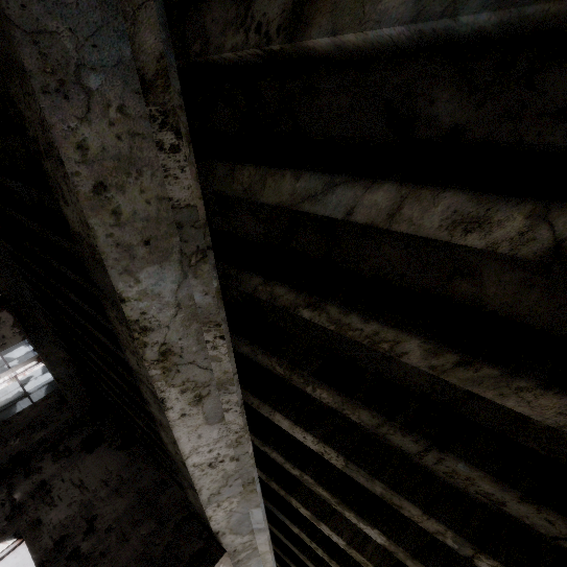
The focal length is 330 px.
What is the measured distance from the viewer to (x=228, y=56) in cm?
123

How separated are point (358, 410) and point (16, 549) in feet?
26.2

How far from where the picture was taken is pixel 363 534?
7.97ft

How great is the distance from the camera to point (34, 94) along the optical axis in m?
1.03

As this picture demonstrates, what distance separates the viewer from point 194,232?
143 centimetres

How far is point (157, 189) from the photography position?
4.32ft

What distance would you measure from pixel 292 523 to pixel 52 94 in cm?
350

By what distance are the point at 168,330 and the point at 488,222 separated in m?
1.37

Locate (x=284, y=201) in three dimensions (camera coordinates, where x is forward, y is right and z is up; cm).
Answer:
(133, 0, 32)

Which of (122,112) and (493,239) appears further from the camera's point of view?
(122,112)

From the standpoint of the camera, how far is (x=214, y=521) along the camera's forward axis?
257 cm

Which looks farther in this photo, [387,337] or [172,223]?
[172,223]

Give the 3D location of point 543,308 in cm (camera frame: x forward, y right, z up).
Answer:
(106, 81, -8)

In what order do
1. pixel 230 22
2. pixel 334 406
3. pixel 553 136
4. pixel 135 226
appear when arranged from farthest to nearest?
1. pixel 334 406
2. pixel 135 226
3. pixel 230 22
4. pixel 553 136

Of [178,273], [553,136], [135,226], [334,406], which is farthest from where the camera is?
[334,406]

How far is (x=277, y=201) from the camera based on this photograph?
1.35 metres

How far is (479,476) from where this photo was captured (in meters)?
1.32

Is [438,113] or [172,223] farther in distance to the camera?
[172,223]

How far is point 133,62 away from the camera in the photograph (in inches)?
43.7

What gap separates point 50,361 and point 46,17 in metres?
7.79

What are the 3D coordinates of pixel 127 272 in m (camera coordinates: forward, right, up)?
(1.40, -0.66, 0.05)

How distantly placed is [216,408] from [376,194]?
5.20 feet

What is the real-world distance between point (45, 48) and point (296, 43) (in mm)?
748
